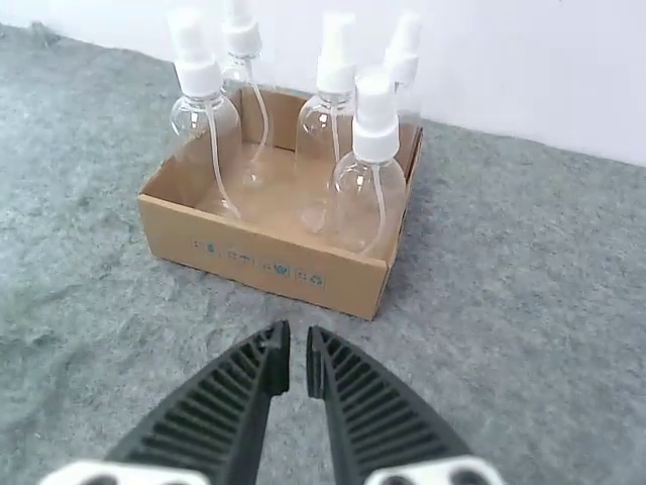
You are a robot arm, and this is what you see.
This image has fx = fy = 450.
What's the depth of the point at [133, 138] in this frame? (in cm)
Its depth is about 41 centimeters.
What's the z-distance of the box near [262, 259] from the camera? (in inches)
I'd say 11 inches.
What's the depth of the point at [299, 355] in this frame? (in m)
Approximately 0.27 meters.
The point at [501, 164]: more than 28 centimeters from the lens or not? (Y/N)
Y
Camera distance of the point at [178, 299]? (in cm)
It's about 29 centimeters away.
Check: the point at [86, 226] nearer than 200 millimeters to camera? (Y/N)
N
